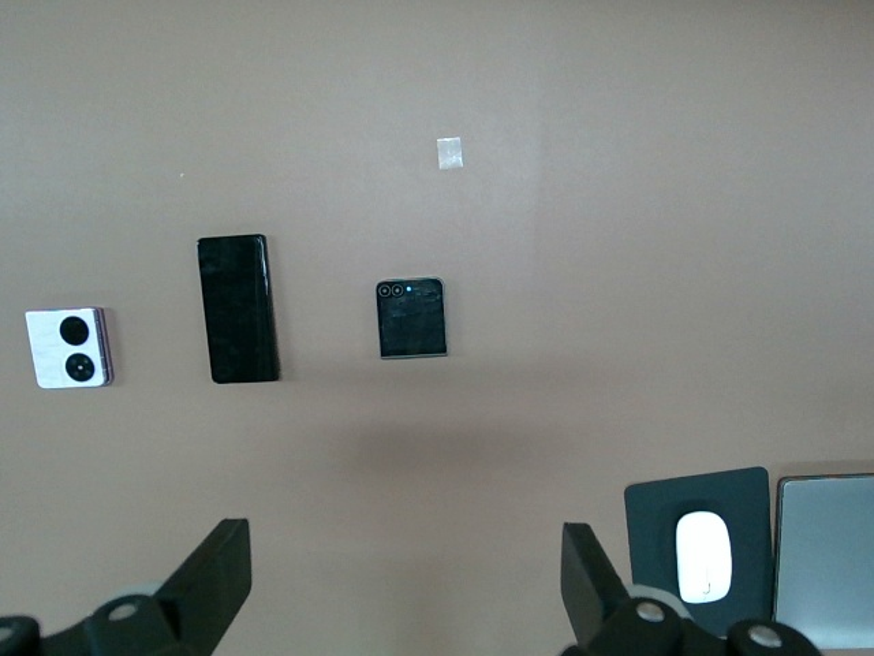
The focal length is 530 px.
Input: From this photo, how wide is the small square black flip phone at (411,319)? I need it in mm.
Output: 70 millimetres
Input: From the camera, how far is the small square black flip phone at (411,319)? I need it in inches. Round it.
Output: 22 inches
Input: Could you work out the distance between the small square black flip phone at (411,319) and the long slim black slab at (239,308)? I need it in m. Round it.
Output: 0.18 metres
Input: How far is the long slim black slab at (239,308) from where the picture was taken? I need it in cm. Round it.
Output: 56 centimetres
